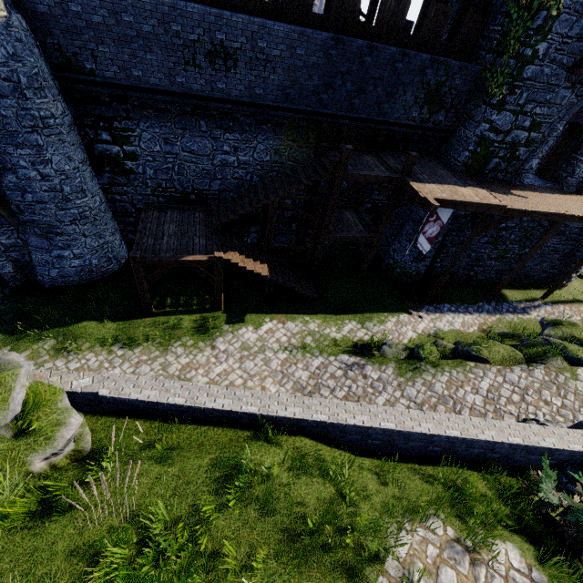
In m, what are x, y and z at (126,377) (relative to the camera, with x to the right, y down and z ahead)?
(-3.47, 1.81, 6.12)

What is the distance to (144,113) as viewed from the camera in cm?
1205

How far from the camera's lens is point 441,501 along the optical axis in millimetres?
5363

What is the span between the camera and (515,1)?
461 inches

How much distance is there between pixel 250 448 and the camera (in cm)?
570

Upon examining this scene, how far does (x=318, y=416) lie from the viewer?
6.20m

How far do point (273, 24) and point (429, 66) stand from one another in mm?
6914

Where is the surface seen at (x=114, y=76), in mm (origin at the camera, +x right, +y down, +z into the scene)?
(-6482, -7881, 10664)

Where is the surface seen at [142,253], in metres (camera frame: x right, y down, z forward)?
(-5.62, -1.43, 10.99)

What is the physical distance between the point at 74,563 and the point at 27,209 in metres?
12.2

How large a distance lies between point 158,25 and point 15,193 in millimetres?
7904

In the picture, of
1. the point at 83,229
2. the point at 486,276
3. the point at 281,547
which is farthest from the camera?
the point at 486,276

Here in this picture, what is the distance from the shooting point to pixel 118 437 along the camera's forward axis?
5.70 metres

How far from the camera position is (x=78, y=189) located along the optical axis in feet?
37.0

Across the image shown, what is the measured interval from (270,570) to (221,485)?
1392mm

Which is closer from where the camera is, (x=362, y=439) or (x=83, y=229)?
(x=362, y=439)

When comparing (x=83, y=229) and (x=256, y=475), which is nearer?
(x=256, y=475)

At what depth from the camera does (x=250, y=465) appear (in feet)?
17.5

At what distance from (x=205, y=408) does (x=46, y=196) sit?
34.7ft

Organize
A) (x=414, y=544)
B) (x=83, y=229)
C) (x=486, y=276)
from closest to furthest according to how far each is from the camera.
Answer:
(x=414, y=544) < (x=83, y=229) < (x=486, y=276)

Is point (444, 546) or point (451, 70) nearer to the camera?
point (444, 546)

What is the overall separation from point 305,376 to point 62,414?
7.98m

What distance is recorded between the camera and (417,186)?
12.1 metres
